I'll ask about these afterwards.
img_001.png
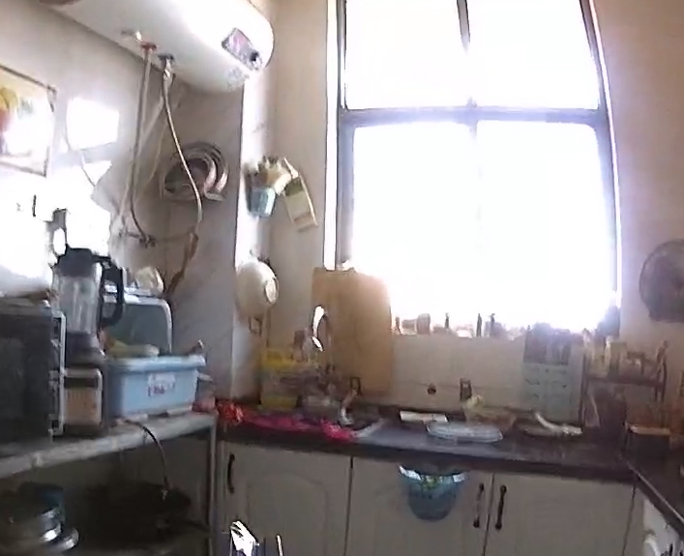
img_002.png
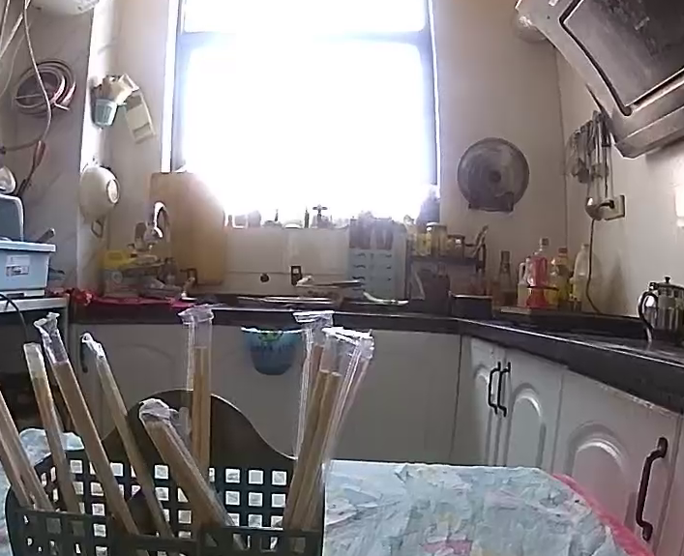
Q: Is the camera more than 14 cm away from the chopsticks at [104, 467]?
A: Yes
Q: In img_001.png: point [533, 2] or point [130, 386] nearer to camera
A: Point [130, 386]
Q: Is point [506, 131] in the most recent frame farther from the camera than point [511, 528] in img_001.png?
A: Yes
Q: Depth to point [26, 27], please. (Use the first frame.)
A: 147 cm
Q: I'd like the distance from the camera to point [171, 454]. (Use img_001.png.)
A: 176 cm
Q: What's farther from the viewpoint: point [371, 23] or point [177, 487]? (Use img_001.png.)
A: Point [371, 23]
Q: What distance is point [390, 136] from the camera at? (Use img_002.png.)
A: 249 cm
